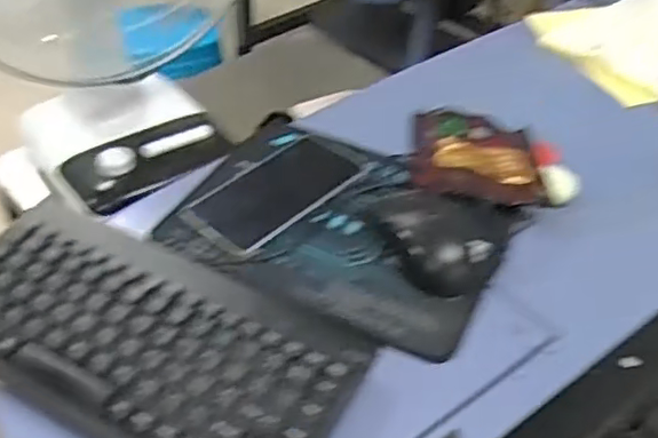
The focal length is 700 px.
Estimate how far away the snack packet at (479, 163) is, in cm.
64.5
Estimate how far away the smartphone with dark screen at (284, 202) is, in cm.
59.9
